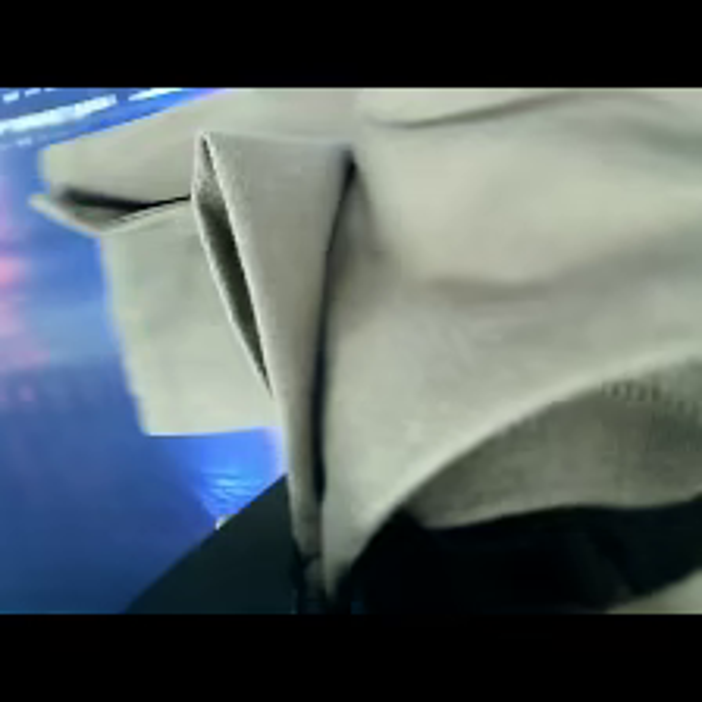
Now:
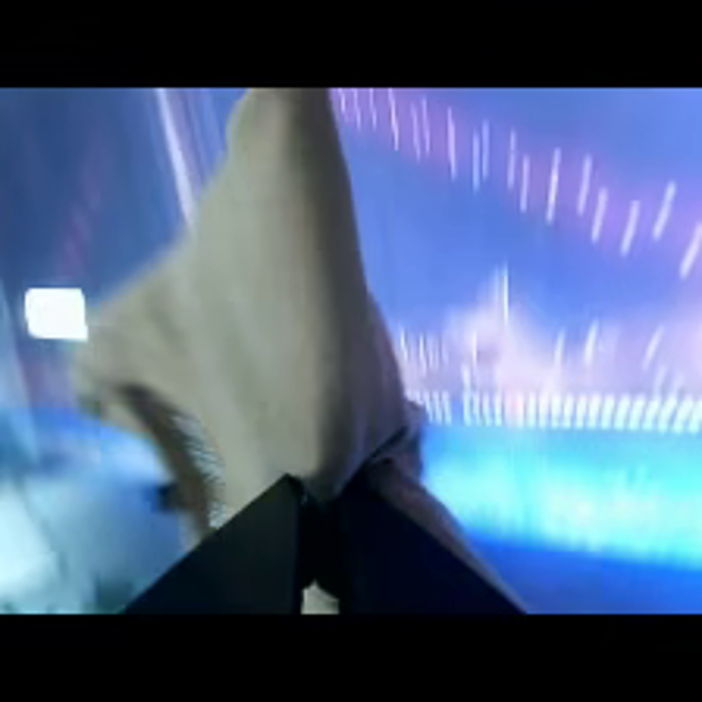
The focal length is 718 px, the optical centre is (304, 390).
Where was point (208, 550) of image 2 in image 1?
on the gripper
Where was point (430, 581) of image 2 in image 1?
on the gripper
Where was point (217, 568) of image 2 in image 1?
on the gripper
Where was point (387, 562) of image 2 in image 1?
on the gripper
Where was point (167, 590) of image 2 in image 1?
on the gripper
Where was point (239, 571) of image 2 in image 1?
on the gripper
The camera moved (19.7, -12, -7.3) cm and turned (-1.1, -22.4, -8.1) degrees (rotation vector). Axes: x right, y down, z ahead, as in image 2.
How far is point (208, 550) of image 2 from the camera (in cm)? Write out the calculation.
In image 1: it moves with the camera, so can't triangulate
Depth by eye ~ 11.8 cm
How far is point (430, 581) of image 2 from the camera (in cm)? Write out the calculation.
In image 1: it moves with the camera, so can't triangulate
Depth by eye ~ 10.8 cm
